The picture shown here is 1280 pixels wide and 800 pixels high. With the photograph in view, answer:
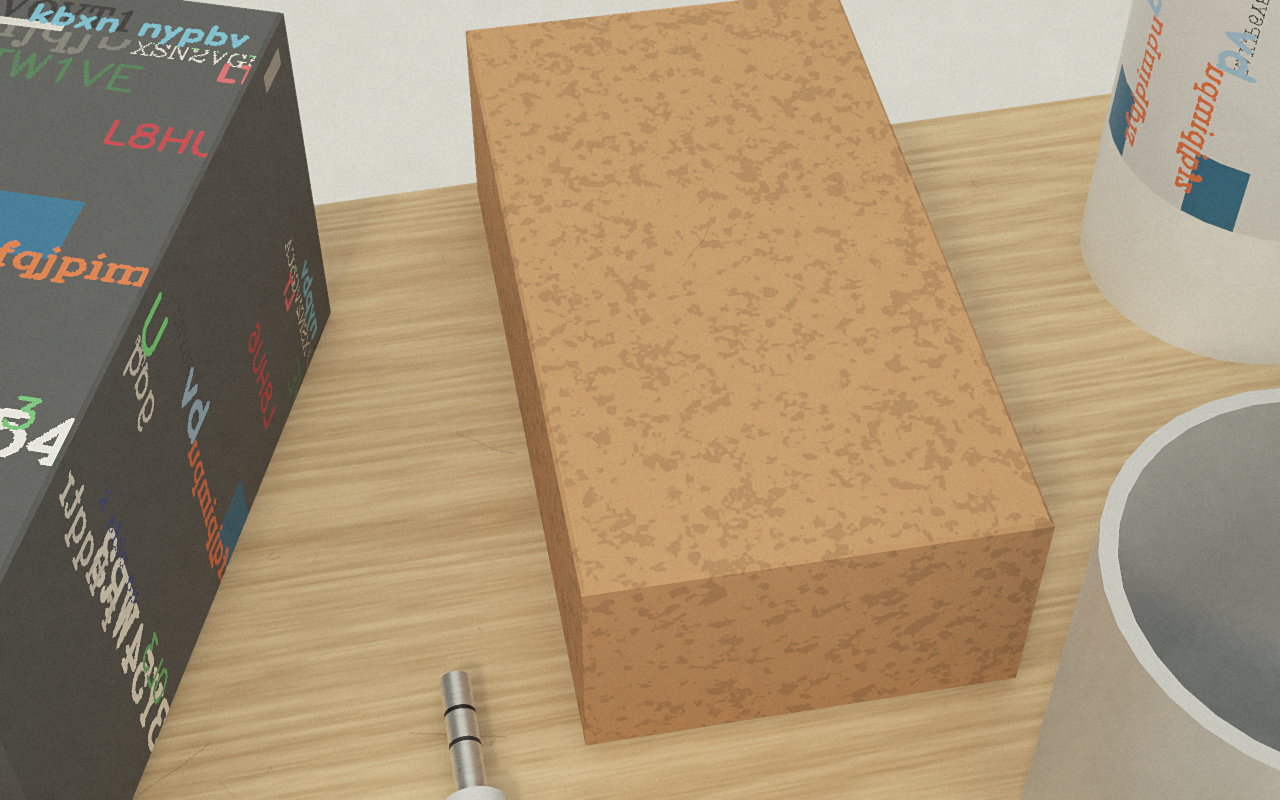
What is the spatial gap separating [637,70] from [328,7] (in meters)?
1.327

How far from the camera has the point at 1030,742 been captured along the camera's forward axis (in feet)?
1.339

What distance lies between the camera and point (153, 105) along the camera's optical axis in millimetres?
398

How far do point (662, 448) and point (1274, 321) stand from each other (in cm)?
16.4

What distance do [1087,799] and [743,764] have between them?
8.9 centimetres

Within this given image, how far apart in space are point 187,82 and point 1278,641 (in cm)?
24.0

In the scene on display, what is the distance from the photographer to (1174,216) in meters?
0.457

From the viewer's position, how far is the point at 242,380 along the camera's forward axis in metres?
0.427

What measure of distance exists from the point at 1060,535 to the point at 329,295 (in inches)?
7.23

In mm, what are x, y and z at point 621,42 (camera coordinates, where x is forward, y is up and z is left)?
(473, 84, 4)

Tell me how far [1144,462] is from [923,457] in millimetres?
68

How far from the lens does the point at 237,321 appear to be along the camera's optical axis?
418 millimetres

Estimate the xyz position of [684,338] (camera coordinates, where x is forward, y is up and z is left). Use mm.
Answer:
(410, 13, -9)

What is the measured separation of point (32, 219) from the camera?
376 mm

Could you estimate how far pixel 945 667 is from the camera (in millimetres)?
409

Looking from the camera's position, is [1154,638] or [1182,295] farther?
[1182,295]

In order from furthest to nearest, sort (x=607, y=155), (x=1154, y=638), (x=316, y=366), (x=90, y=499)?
(x=316, y=366), (x=607, y=155), (x=1154, y=638), (x=90, y=499)

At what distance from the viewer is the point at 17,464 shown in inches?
13.27

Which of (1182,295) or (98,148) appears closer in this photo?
(98,148)

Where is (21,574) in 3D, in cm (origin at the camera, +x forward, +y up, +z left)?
(32.9, -2.9, 10.1)

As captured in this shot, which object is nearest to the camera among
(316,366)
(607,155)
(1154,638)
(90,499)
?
(90,499)

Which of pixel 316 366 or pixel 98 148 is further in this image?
pixel 316 366

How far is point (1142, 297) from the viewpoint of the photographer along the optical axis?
479 mm
